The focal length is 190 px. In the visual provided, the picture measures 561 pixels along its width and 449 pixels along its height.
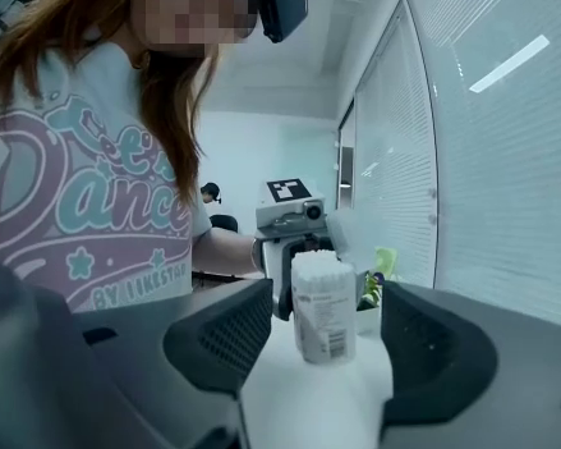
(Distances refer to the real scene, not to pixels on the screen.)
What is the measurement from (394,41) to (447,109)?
0.761m

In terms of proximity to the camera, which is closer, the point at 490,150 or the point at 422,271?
the point at 490,150

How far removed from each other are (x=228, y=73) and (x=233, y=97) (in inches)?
19.37

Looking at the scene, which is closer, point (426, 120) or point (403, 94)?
point (426, 120)

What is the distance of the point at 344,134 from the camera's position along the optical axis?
90.86 inches

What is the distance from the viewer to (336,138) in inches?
96.98

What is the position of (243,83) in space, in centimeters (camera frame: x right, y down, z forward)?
(-68.0, -215.2, 258.1)

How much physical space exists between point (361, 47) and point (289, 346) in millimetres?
2184

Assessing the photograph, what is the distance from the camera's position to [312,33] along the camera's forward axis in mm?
1726

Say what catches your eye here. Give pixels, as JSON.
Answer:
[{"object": "container", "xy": [325, 308]}]

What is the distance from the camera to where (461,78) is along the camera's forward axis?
0.323m

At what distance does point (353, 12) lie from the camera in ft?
3.954

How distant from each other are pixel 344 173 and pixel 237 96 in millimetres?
2032

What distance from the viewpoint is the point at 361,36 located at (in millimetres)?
1212

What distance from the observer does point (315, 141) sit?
250.4 cm

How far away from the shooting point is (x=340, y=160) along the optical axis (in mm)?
2429

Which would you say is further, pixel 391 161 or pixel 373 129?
pixel 373 129

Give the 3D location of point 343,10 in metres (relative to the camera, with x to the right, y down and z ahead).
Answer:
(0.549, -2.273, 1.237)
